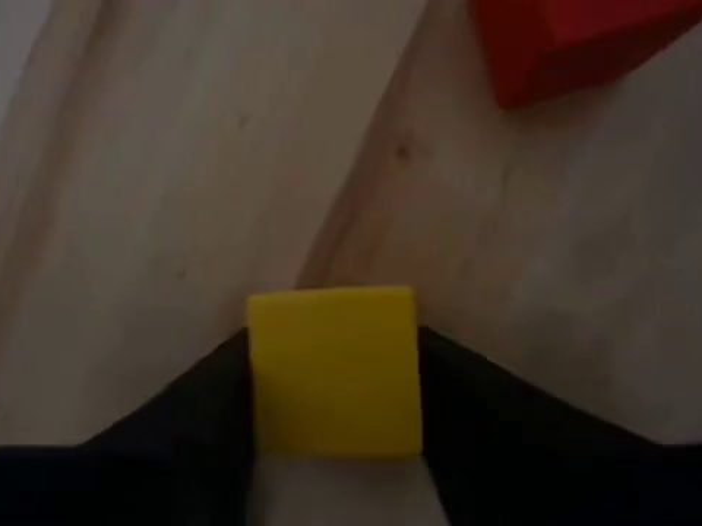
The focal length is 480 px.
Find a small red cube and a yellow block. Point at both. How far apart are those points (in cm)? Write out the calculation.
Small red cube: pixel (562, 44), depth ≈ 8.2 cm
Yellow block: pixel (335, 335), depth ≈ 8.6 cm
Offset in the image plane ≈ 6.5 cm
Depth offset = 8.6 − 8.2 = 0.4 cm
Total distance = √(offset in the image plane² + depth offset²) = √(6.5² + 0.4²) = 6.5 cm
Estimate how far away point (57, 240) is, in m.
0.127
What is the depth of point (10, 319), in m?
0.128
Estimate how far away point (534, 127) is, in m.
0.110
